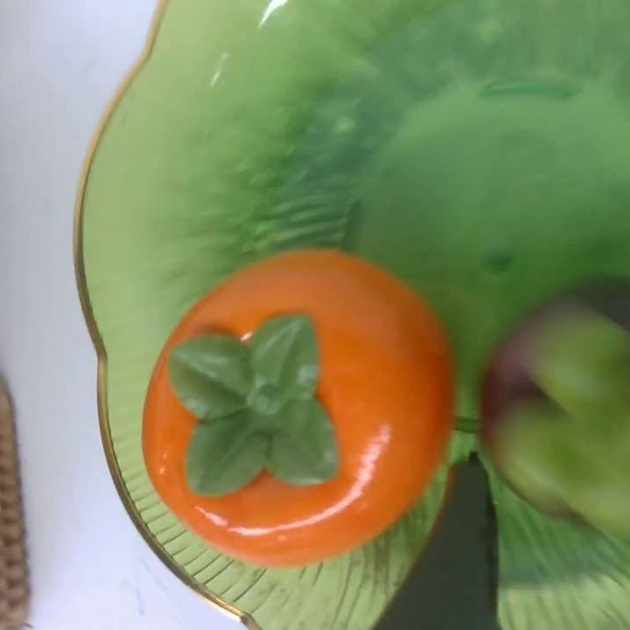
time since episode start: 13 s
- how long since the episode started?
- It has been 13 s since the episode started.
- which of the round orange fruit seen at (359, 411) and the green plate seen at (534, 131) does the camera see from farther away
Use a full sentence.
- Of the round orange fruit seen at (359, 411) and the green plate seen at (534, 131), the more distant from the viewpoint is the green plate.
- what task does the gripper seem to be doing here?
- It seems to be picking up or placing fruit-like items on the plate.
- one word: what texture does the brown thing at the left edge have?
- Woven
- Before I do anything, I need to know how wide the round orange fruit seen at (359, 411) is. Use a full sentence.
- The round orange fruit seen at (359, 411) has a width of 3.1 inches.
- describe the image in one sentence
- A close-up from above of a scalloped, see-through green plate on a white surface, holding a shiny orange persimmon-like fruit and a blurry purple and green item, with a dark gripper tip at the bottom.
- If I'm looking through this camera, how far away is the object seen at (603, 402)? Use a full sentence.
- The distance from the camera to the object seen at (603, 402) is 6.5 inches.
